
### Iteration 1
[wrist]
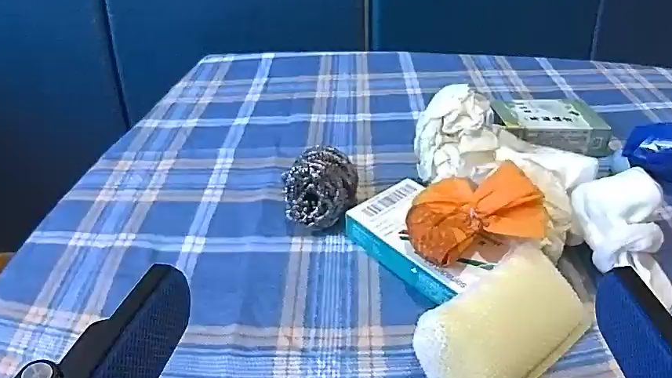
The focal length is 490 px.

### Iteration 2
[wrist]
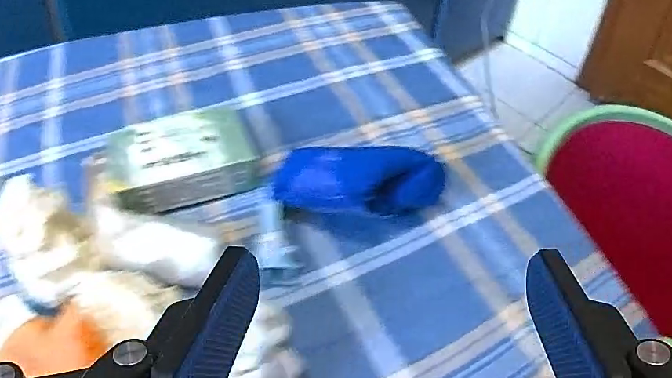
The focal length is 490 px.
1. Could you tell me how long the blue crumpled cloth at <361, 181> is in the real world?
3.7 inches
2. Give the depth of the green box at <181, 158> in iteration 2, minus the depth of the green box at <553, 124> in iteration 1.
-3.3 inches
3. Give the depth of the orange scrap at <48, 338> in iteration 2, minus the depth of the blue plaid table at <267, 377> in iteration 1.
-1.8 inches
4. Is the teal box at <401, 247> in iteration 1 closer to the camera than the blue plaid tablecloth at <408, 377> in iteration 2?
no
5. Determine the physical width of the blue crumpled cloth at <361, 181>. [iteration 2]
1.4 inches
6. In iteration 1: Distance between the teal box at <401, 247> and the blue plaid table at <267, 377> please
3.7 inches
